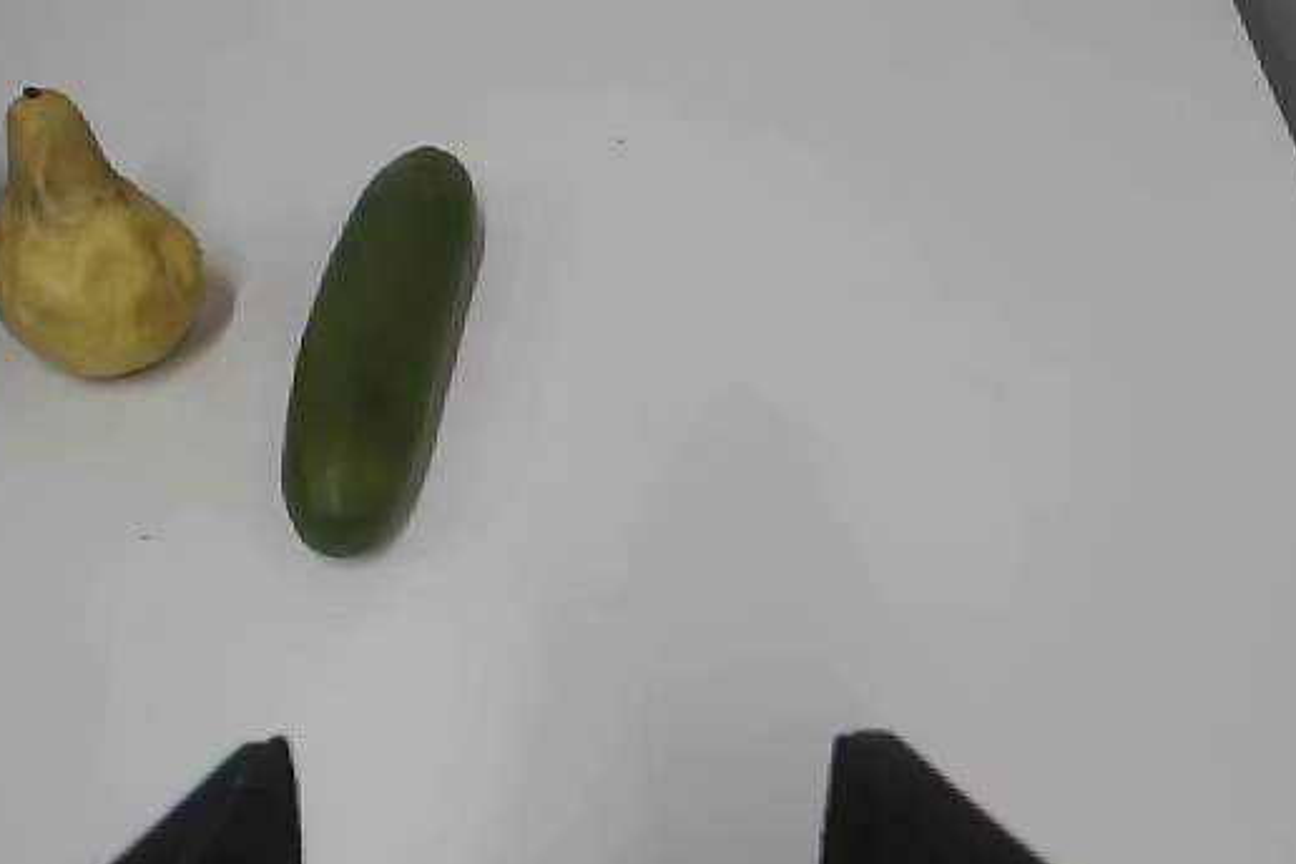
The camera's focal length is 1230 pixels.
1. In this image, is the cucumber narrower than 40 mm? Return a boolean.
false
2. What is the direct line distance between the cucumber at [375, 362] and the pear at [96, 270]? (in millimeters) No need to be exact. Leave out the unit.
94
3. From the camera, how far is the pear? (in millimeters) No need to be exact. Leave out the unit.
403
